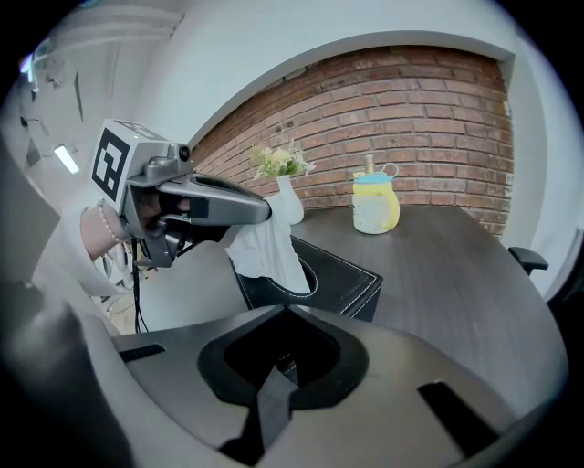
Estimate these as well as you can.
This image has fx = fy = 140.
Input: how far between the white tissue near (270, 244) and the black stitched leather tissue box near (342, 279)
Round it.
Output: 8 centimetres
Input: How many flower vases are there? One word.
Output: One
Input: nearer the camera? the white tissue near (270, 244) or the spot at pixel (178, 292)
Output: The white tissue near (270, 244)
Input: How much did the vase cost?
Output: Can't tell from the photo.
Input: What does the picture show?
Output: A hand-held gripper is at a white tissue in a black box on a dark table, with a vase of flowers, a yellow container and a brick wall behind.
